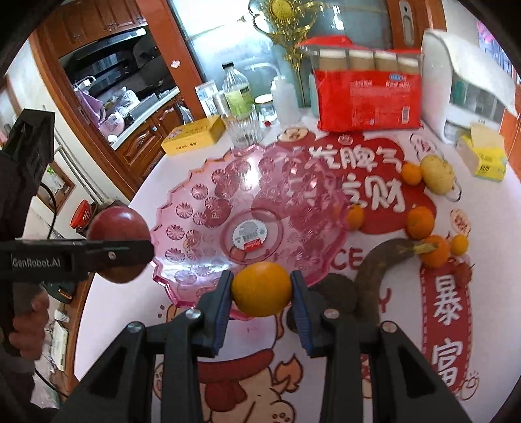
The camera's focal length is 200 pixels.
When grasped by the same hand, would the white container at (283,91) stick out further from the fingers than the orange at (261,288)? yes
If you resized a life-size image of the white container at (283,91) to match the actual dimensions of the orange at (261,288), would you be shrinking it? yes
